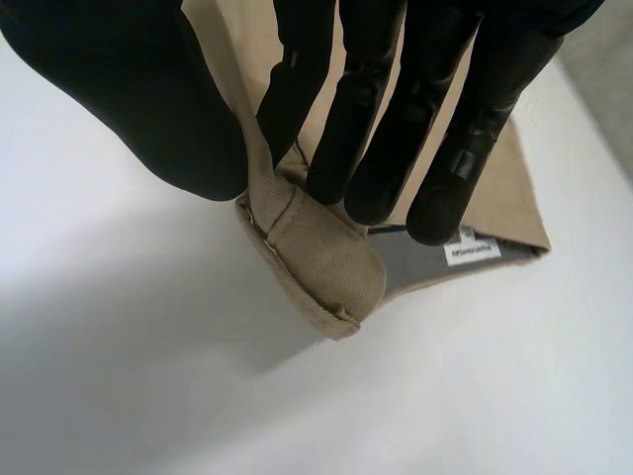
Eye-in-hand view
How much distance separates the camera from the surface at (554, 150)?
55.7 centimeters
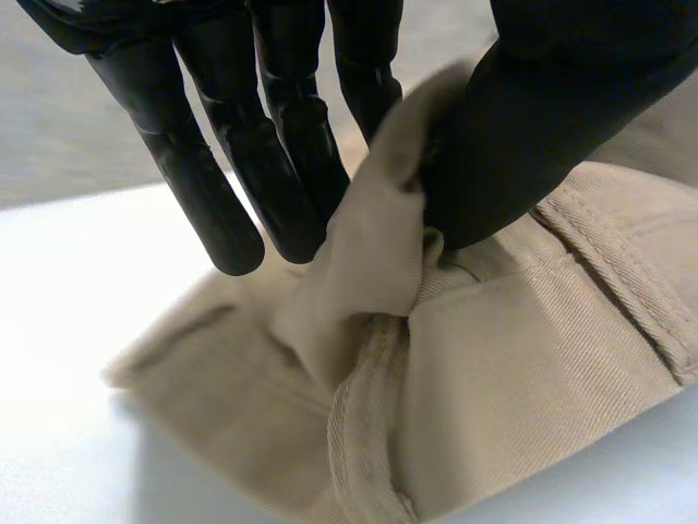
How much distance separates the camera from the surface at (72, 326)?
39.4 centimeters
